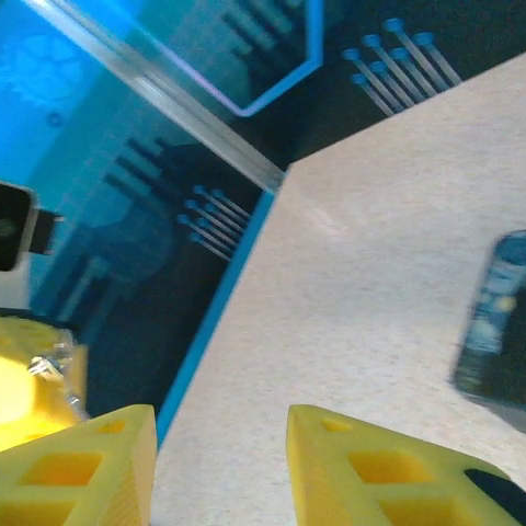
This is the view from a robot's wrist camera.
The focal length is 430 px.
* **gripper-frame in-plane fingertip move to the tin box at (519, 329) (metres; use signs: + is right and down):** (0.19, 0.08)
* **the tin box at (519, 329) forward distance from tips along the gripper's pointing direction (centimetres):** 16
